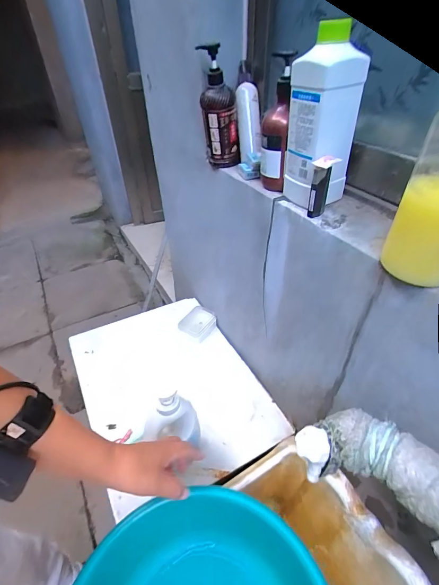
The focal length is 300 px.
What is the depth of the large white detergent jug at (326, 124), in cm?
48.0
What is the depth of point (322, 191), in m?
0.462
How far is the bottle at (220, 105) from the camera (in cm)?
63.0
